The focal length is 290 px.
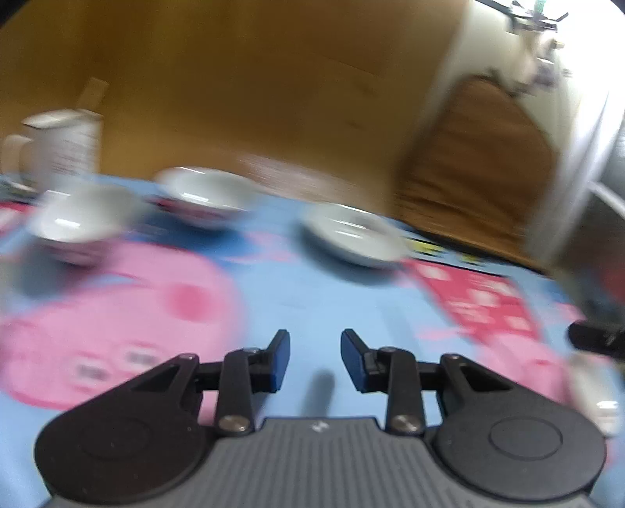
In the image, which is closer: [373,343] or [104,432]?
[104,432]

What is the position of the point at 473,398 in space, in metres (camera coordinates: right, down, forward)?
(0.041, 0.035, 0.066)

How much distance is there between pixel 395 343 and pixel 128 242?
8.69 inches

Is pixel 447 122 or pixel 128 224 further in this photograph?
pixel 447 122

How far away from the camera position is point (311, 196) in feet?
1.282

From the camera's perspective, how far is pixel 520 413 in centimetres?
5.5

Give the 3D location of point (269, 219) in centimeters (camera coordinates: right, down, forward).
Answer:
(-5.2, -5.1, 29.4)

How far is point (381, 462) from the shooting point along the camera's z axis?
1.91 inches

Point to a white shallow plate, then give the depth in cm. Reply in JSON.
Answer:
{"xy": [354, 237], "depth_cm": 31.5}

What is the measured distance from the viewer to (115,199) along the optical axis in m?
0.183

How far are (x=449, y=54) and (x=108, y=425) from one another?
1.623 ft

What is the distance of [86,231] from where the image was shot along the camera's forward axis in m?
0.173

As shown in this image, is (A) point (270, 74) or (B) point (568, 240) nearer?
(A) point (270, 74)

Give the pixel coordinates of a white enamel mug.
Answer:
(59, 151)

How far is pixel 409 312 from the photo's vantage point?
9.24 inches

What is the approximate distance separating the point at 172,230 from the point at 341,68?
28.7 centimetres

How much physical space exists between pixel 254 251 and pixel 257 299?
0.187 ft

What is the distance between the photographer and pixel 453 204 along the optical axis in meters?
0.455

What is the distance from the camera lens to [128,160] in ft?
0.958
